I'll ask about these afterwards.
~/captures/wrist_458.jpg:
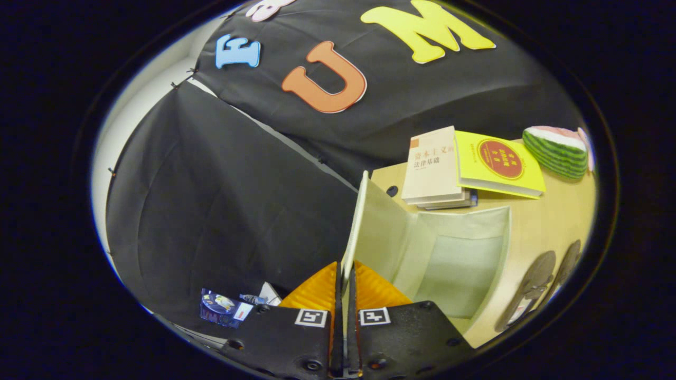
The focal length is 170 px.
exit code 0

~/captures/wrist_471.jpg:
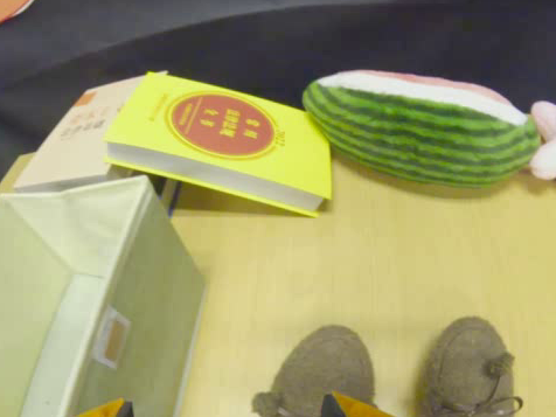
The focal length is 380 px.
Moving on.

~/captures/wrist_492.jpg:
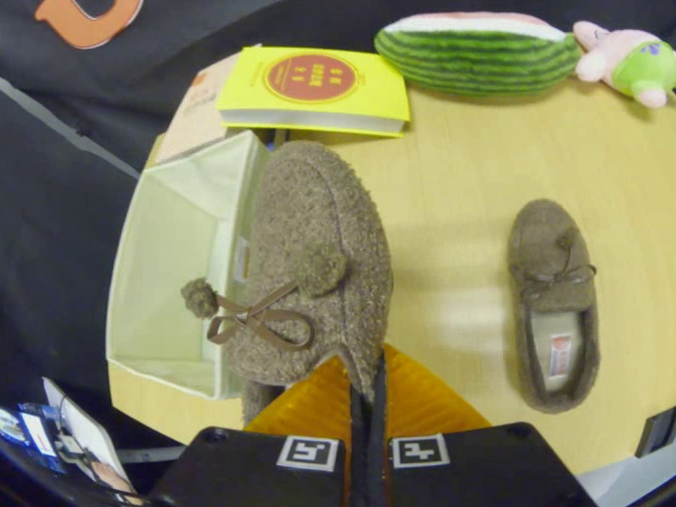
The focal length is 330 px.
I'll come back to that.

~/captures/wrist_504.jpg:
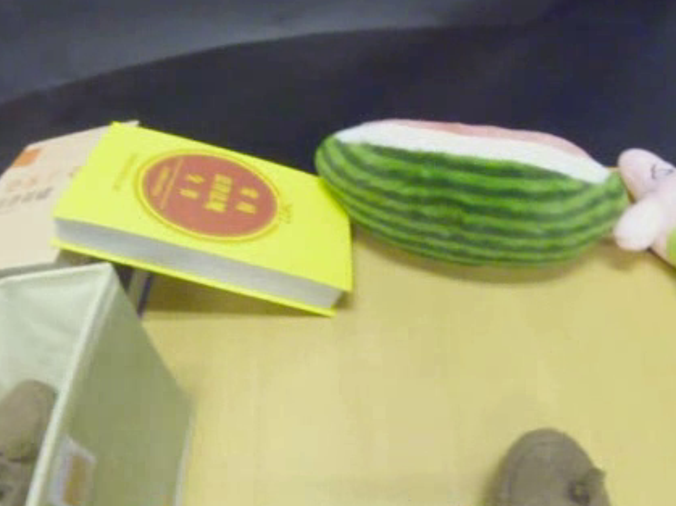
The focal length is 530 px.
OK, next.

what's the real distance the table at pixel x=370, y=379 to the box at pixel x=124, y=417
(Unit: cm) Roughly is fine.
20

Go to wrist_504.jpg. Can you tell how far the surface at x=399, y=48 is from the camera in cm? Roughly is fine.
64

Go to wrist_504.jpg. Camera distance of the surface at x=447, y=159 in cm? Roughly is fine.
44

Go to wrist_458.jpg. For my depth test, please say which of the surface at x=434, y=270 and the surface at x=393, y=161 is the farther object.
surface at x=393, y=161

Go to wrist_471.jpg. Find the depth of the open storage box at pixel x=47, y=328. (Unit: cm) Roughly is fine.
38

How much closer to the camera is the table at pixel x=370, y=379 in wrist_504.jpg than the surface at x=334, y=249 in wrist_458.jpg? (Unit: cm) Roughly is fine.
65

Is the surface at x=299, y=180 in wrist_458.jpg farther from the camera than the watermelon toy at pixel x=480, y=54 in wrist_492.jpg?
Yes.

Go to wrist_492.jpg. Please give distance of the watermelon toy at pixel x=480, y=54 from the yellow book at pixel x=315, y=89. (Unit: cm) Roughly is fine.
23

